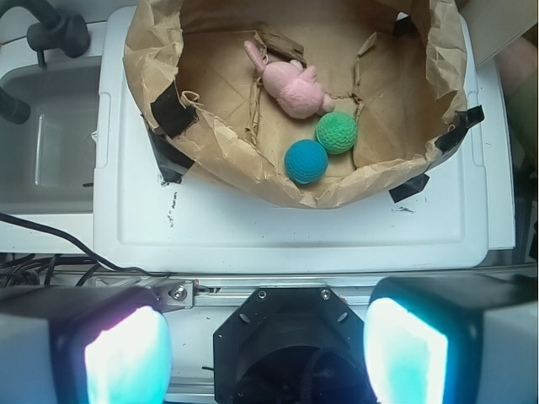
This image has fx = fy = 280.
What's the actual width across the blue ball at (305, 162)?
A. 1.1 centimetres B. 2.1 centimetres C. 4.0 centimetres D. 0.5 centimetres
C.
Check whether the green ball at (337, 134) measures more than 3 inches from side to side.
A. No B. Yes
A.
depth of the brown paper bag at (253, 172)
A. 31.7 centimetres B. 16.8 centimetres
B.
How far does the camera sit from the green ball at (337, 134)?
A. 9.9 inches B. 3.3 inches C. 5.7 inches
A.
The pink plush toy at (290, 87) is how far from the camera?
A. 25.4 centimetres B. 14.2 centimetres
A.
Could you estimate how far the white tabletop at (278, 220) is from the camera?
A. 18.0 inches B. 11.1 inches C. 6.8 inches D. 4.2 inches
B.
